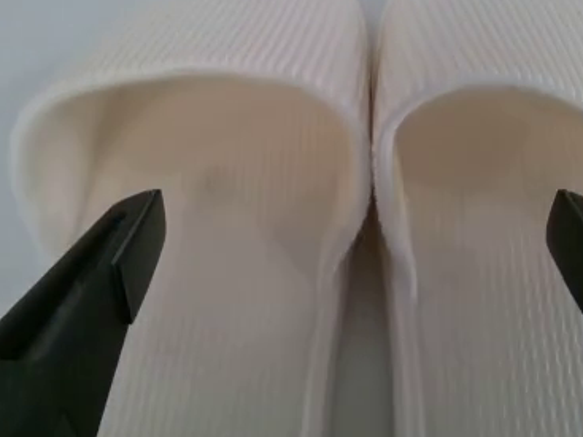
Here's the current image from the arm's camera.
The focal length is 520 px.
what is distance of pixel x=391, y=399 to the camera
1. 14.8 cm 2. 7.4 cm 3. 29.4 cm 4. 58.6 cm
1
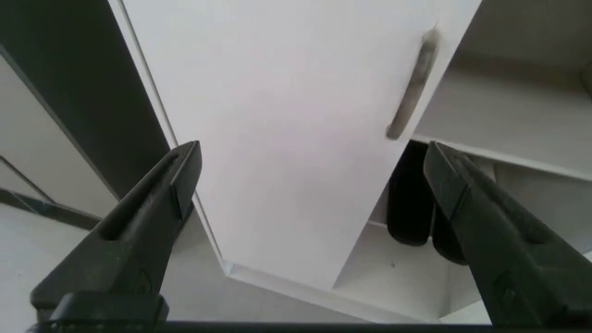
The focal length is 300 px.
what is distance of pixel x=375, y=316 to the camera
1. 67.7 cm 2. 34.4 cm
1
